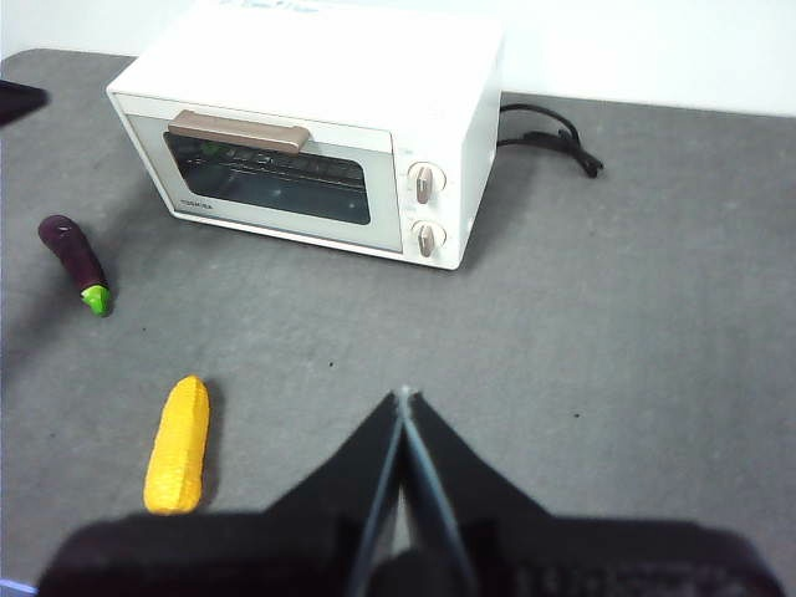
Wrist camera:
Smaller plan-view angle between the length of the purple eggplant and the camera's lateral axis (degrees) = 49
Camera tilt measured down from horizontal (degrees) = 52
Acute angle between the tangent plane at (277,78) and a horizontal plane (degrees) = 0
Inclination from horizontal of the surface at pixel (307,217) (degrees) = 86
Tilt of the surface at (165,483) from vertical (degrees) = 82
